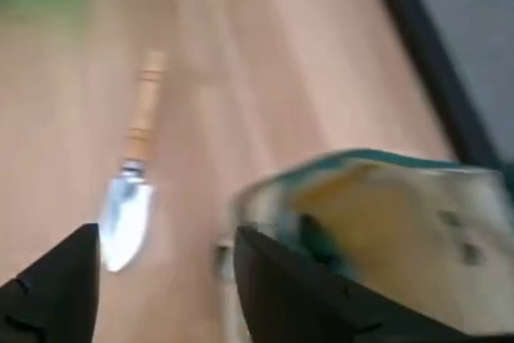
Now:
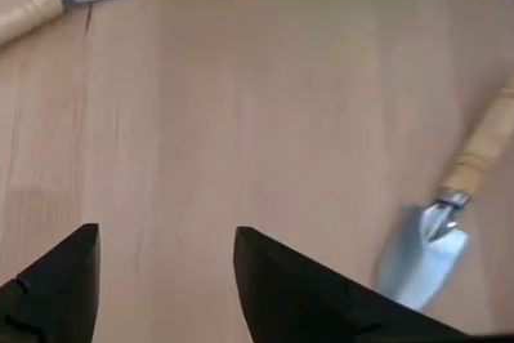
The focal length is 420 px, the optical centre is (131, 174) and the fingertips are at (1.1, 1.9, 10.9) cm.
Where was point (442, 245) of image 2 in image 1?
[137, 201]
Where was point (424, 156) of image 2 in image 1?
[111, 139]
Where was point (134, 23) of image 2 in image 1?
out of view
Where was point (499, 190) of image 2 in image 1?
[167, 151]
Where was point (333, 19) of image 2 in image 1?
[40, 47]
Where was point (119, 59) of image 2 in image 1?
out of view
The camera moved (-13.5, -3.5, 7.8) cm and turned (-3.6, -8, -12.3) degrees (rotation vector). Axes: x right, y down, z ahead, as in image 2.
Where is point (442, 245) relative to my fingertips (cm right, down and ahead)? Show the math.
Match in image 1: (137, 201)
Lens distortion: small
Corrected for the turn = (137, 201) rotated by (3.6, 8, 12.3) degrees = (193, 182)
Shift in x = 193 - 442 = -249 px
Pixels from centre = 193 - 131 = 62 px
Depth = (focal length · move right - pixels from centre · move ahead) / shift = (420 · (-13.5) - 62 · 7.8) / (-249) = (-5670 - 483.6) / (-249) = -6153.6 / (-249) = 24.7 cm
Right of the camera ≈ 18.5 cm
Down from the camera ≈ 4.2 cm
Offset = (right, down, depth) - fingertips = (18.5, 4.2, 24.7) - (1.1, 1.9, 10.9) = (17.4, 2.3, 13.8) cm
Would the fingertips close on that exact spot? no
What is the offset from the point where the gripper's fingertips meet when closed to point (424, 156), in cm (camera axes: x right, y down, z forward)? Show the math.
Match in image 1: (111, 139)
Lens distortion: small
Corrected for the turn = (111, 139) rotated by (3.6, 8, 12.3) degrees = (180, 115)
Shift in x = 180 - 424 = -244 px
Pixels from centre = 180 - 131 = 49 px
Depth = (focal length · move right - pixels from centre · move ahead) / shift = (420 · (-13.5) - 49 · 7.8) / (-244) = (-5670 - 382.2) / (-244) = -6052.2 / (-244) = 24.8 cm
Right of the camera ≈ 17.5 cm
Down from the camera ≈ -1.0 cm
Offset = (right, down, depth) - fingertips = (17.5, -1.0, 24.8) - (1.1, 1.9, 10.9) = (16.4, -2.9, 13.9) cm
Would the fingertips close on that exact spot? no
